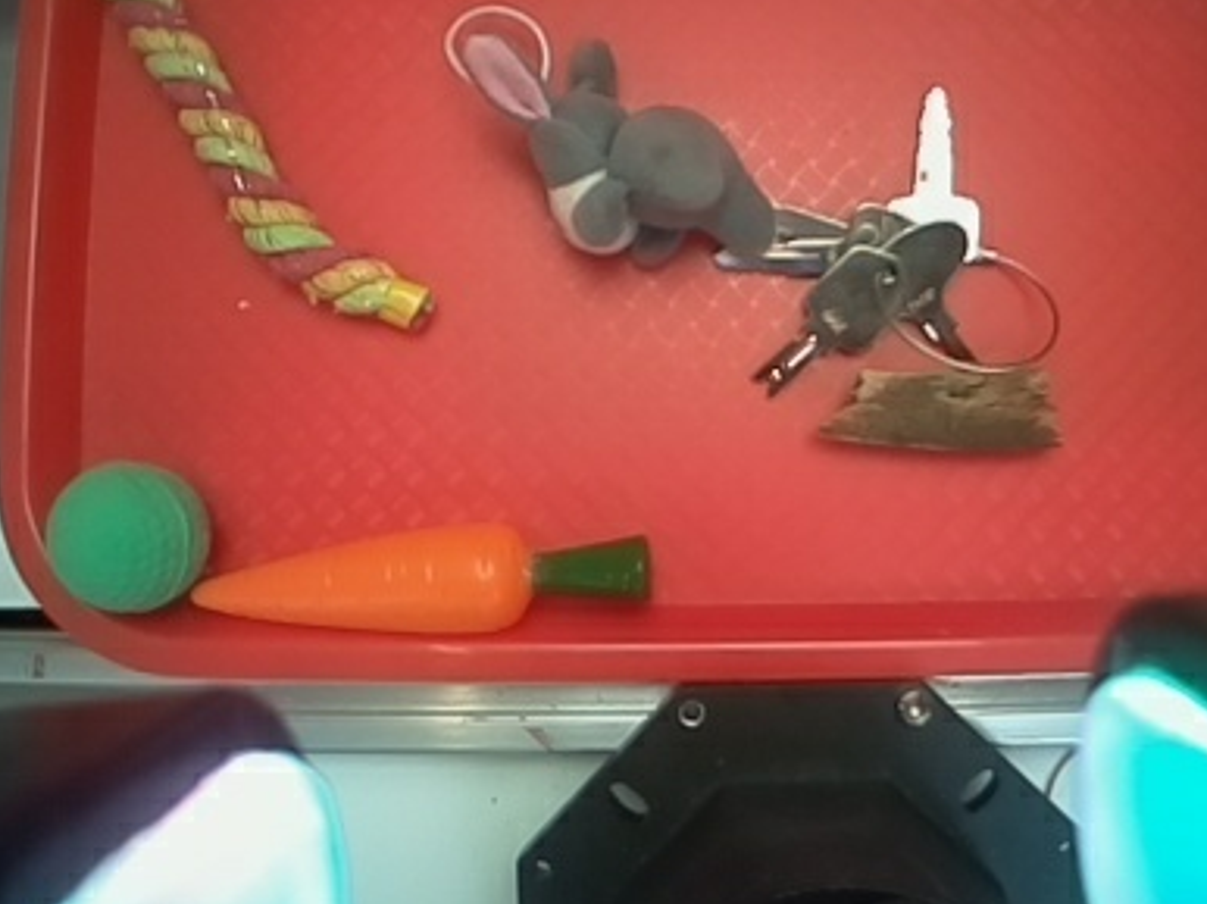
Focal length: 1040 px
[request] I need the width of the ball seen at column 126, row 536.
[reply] ~4.1 cm.
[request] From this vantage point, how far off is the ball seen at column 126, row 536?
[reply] ~25.3 cm.
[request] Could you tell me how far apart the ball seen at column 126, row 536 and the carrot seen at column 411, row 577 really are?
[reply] ~7.1 cm.
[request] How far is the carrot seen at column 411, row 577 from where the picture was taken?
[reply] ~26.5 cm.
